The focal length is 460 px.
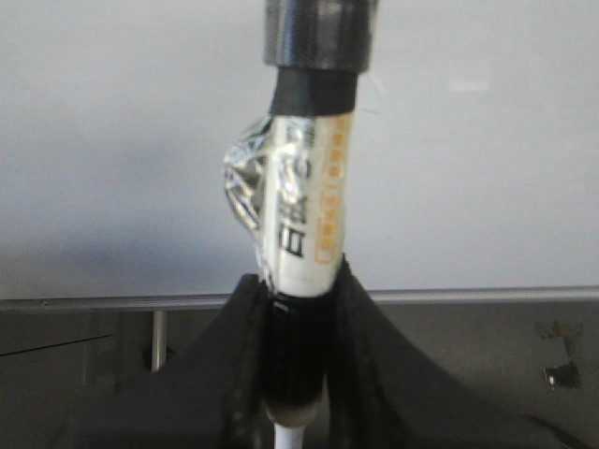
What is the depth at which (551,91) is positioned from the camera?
8.21 inches

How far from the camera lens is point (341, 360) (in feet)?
0.307

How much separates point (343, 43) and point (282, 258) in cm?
4.8

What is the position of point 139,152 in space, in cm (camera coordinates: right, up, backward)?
(-8.0, 2.6, -22.9)

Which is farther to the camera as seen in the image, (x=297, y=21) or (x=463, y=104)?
(x=463, y=104)

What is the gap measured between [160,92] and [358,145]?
9.7cm

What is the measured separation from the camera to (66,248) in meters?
0.284

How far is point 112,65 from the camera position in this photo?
0.636 feet

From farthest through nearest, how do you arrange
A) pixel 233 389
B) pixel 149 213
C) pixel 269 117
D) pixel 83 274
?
pixel 83 274 > pixel 149 213 > pixel 269 117 > pixel 233 389

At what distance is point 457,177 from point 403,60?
3.17 inches

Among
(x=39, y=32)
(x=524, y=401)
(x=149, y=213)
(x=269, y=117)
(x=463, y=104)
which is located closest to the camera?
(x=269, y=117)

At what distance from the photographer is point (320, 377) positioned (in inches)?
4.39

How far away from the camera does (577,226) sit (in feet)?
0.918

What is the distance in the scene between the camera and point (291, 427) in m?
0.111

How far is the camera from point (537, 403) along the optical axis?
900 mm

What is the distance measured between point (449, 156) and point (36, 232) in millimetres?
238

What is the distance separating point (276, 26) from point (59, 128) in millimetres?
174

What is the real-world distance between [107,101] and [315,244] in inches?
5.89

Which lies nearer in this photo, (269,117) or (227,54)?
(269,117)

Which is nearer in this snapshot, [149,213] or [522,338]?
[149,213]

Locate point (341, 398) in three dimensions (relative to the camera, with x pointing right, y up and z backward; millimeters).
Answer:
(8, -38, -90)

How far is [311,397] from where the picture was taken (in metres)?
0.111

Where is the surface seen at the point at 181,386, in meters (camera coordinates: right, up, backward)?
(-0.018, -0.027, -0.069)
